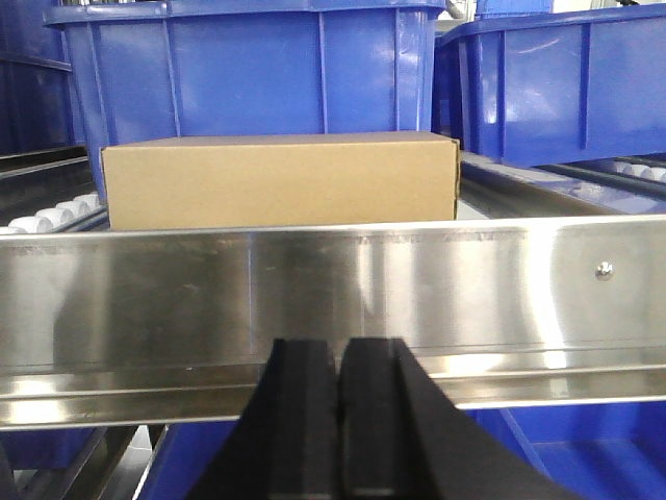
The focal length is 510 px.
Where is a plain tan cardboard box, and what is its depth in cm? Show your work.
Location: (282, 180)
Edge pixels: (105, 185), (459, 175)
Size in the image = sqrt((459 - 105)^2 + (185 - 175)^2) = 354 px
Real size ≈ 23.0 cm
Distance = focal length * real size / size in the image = 510 * 23.0 / 354 = 33.1 cm
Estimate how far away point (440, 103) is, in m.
0.67
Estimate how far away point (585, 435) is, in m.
0.96
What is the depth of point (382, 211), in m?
0.34
